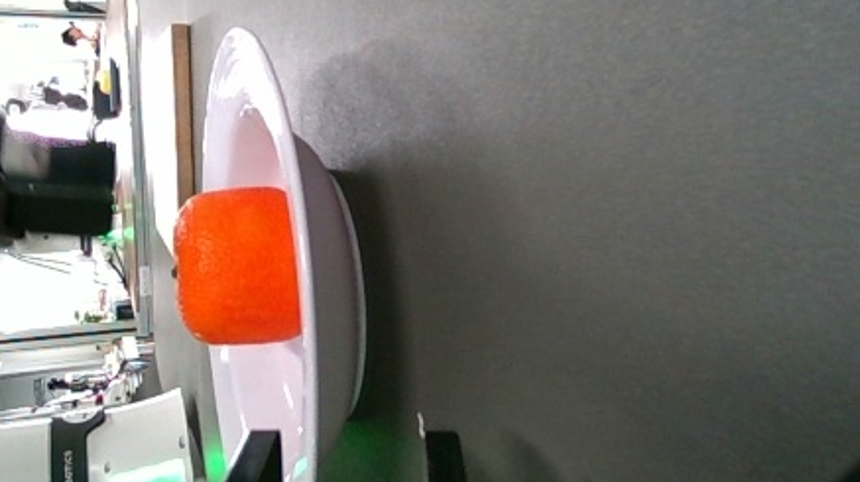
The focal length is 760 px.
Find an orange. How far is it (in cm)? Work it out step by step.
Position in the image: (233, 233)
Edges: (229, 189), (242, 344)
Apparent span = sqrt((242 - 229)^2 + (344 - 189)^2) = 156 px
Physical span ≈ 5.9 cm
Depth = focal length * physical span / apparent span = 760 * 5.9 / 156 = 28.7 cm
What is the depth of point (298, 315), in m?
0.280
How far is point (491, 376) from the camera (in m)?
0.187
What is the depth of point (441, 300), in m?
0.210
